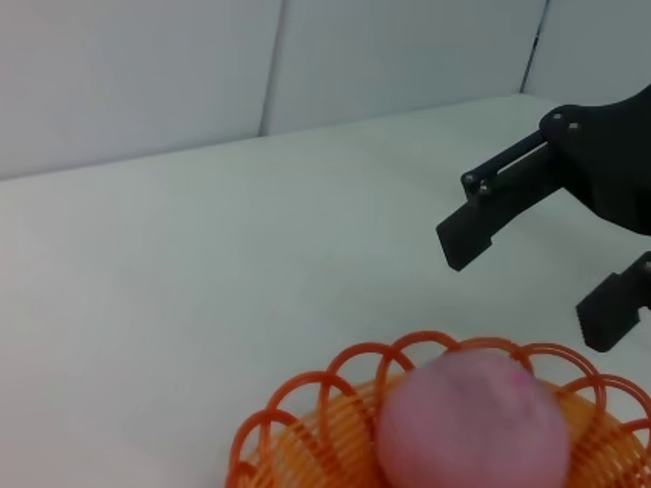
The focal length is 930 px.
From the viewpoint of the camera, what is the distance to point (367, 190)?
1.985ft

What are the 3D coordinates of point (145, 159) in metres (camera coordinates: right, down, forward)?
(-0.111, -0.053, 0.584)

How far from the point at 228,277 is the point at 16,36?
0.546 ft

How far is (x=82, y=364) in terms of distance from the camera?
375 millimetres

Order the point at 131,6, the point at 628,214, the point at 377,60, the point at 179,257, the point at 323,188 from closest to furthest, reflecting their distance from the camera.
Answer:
1. the point at 628,214
2. the point at 179,257
3. the point at 131,6
4. the point at 323,188
5. the point at 377,60

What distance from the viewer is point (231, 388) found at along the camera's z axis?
37.7 centimetres

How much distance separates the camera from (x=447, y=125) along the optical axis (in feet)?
2.551

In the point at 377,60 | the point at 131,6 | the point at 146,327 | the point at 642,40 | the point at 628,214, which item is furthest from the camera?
the point at 642,40

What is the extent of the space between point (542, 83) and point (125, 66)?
0.490 metres

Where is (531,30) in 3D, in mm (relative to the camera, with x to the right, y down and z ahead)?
(194, -202, 875)

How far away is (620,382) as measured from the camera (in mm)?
357

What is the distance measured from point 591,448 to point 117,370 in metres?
0.184

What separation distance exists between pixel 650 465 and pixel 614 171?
10.5 cm

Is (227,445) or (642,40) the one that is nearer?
(227,445)

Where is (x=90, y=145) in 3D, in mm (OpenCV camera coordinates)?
(-137, -58, 552)

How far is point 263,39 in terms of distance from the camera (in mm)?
617

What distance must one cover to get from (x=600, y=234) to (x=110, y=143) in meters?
0.315

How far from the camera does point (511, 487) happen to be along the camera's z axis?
0.960 ft

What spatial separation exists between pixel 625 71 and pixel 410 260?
443 mm

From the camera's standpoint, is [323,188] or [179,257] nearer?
[179,257]

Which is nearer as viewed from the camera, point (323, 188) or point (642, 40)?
point (323, 188)

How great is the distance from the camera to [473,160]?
2.305ft

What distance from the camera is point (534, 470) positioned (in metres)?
0.296
